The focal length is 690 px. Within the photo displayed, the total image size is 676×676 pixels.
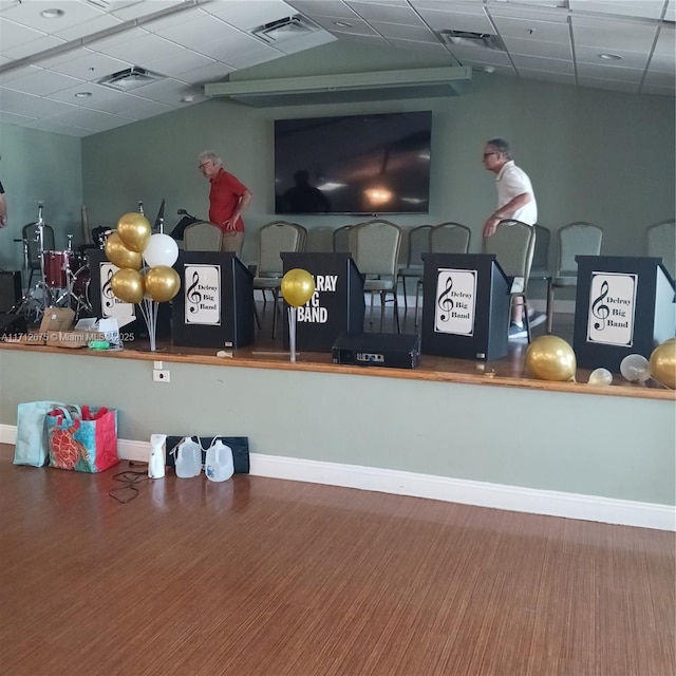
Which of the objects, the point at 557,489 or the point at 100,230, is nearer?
the point at 557,489

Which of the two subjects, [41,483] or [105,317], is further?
[105,317]

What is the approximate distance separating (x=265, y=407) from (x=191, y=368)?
0.47 metres

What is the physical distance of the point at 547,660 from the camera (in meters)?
2.08

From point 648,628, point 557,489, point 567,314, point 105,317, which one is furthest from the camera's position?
point 567,314

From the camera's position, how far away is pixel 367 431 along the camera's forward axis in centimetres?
341

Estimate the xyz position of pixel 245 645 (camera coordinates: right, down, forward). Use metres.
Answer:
(-0.29, 0.95, 2.13)

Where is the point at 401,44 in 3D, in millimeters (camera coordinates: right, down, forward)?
(645, -2960, 6953)

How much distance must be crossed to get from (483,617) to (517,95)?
19.7ft

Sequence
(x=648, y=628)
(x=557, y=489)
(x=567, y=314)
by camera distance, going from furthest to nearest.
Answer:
1. (x=567, y=314)
2. (x=557, y=489)
3. (x=648, y=628)

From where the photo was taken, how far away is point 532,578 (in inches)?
102

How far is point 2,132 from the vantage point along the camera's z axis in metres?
7.98

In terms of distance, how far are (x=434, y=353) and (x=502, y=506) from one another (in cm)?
98

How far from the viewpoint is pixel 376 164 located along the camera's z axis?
7555mm

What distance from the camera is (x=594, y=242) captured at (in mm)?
5984

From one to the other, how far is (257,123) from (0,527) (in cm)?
619

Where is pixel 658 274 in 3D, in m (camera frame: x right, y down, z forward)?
(1.56, -0.31, 3.34)

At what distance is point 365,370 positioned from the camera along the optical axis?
3359 millimetres

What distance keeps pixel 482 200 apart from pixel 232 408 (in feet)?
15.2

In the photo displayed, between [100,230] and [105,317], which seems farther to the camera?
[100,230]

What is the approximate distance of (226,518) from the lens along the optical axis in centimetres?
310

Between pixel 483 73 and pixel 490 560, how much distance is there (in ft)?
19.0

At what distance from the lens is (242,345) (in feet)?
13.4
